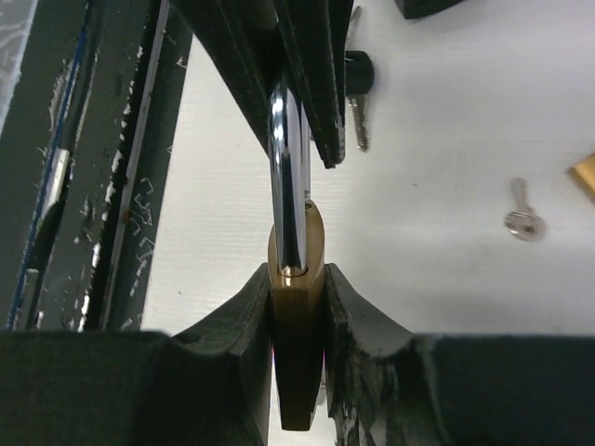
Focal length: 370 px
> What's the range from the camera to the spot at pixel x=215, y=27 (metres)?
0.07 m
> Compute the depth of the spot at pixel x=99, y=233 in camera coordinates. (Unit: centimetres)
26 cm
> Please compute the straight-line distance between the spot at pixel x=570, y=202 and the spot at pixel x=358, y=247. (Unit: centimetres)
11 cm
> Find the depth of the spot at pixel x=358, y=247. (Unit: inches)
8 in
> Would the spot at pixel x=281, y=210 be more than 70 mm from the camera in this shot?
yes
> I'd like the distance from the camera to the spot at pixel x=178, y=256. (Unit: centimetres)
24 cm
